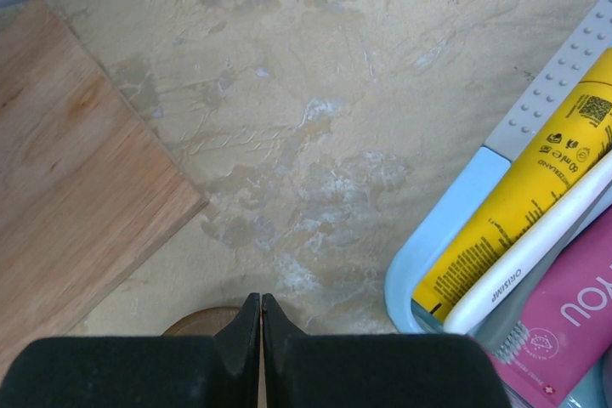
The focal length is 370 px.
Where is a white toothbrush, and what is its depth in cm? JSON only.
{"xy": [531, 246], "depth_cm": 15.7}
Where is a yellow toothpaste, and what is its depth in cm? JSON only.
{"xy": [579, 133], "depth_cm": 16.0}
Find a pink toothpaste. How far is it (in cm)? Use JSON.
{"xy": [571, 312], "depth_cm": 16.0}
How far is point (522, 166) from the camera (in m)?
0.16
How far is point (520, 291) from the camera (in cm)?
15.9
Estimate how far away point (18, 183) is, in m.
0.25
